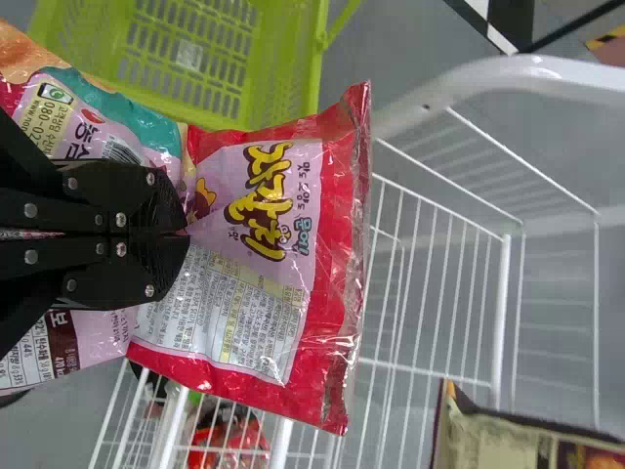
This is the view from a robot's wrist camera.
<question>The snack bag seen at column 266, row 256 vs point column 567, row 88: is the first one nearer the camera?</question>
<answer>Yep</answer>
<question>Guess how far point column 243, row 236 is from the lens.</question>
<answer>From the lens, point column 243, row 236 is about 6.7 in away.</answer>
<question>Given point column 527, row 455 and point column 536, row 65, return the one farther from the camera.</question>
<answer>Of the pair point column 527, row 455 and point column 536, row 65, the one farther out is point column 527, row 455.</answer>
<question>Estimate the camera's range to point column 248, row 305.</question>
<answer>The camera sees point column 248, row 305 at a depth of 6.6 in.</answer>
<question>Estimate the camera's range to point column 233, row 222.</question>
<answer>In camera coordinates, point column 233, row 222 has a depth of 6.7 in.</answer>
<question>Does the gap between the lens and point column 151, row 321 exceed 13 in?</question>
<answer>Nope</answer>
